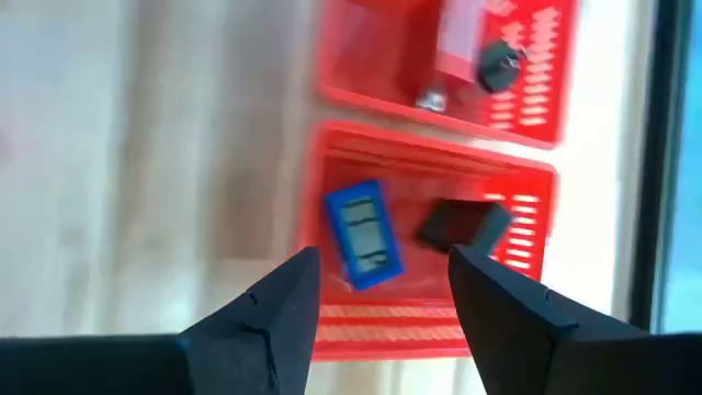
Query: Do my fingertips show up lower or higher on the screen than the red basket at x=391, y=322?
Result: higher
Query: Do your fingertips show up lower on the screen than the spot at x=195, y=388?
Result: no
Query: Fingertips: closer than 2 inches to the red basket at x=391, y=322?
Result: no
